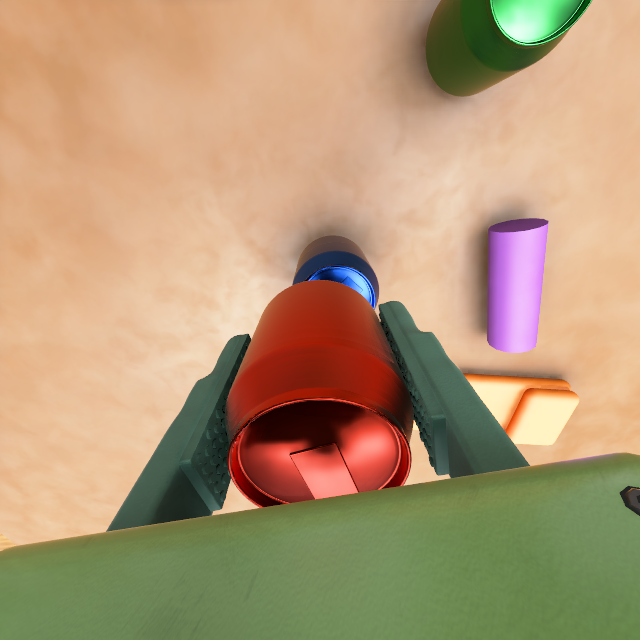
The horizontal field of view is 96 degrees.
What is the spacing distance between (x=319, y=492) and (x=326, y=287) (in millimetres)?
76

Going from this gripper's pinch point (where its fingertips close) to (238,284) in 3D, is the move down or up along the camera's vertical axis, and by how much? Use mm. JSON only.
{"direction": "up", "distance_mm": 39}

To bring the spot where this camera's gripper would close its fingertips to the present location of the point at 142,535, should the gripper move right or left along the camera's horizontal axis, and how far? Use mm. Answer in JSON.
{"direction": "left", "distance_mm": 27}

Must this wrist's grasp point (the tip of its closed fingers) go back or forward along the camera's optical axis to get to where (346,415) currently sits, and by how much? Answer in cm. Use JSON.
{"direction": "back", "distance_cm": 7.0}

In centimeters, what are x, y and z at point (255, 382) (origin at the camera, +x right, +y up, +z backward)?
(-1.8, -1.7, -8.0)

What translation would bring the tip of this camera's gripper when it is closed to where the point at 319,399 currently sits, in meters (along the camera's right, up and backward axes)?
(0.001, -0.014, 0.076)

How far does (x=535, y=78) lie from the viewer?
205 mm

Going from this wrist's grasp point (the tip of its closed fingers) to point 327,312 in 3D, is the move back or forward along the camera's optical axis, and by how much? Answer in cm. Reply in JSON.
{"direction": "back", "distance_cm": 4.5}

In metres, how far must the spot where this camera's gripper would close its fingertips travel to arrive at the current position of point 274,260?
0.137

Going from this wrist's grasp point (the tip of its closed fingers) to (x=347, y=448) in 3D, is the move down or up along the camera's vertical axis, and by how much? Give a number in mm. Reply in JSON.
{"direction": "down", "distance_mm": 31}

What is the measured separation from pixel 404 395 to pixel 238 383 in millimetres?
49

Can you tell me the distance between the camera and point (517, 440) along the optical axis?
1.050 feet

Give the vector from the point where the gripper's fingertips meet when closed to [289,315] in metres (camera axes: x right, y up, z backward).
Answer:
(-0.010, 0.007, 0.043)

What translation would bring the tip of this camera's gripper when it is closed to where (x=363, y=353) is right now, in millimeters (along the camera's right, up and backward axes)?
(14, -4, 63)

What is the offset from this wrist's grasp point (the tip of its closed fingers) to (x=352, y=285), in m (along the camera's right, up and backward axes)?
(0.022, 0.028, -0.039)

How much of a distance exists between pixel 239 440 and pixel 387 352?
2.06 inches

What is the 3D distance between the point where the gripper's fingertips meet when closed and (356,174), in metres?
0.153

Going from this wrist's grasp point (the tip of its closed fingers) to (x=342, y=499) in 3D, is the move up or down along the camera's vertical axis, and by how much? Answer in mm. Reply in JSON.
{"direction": "down", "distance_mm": 22}

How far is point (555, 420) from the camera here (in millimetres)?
307

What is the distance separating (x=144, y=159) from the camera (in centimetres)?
22.7
